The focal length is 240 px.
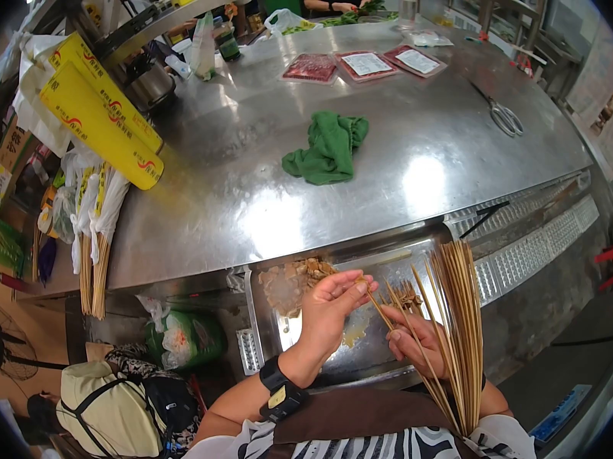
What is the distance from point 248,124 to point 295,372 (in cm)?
47.9

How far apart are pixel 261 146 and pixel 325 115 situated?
0.479 feet

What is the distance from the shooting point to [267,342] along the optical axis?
0.374 m

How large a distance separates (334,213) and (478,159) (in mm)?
317

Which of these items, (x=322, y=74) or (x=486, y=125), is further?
(x=322, y=74)

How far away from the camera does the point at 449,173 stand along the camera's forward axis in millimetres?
355

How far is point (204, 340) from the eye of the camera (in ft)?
2.810

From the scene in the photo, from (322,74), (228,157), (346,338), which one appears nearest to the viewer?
(346,338)

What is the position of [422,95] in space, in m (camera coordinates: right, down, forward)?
(0.271, -0.311, 0.435)

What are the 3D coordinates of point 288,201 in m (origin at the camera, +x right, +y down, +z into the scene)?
(-0.029, -0.046, 0.388)

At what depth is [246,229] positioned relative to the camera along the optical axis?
0.384m

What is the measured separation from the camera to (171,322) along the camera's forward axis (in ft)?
2.691

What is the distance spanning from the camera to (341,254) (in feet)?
1.446

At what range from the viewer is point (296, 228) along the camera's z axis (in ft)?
1.220

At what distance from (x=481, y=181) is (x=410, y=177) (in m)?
0.148

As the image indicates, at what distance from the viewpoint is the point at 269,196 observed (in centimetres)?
39.7

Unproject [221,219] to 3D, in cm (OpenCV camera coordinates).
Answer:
(-15.0, -1.7, 39.9)

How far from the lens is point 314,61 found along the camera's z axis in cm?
51.8

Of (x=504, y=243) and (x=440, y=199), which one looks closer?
(x=440, y=199)

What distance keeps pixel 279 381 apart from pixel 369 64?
0.697 m

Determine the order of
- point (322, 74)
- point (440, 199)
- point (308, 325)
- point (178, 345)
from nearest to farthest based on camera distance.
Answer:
point (308, 325) < point (440, 199) < point (322, 74) < point (178, 345)

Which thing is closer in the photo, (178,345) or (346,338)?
(346,338)

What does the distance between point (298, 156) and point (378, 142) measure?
0.156m
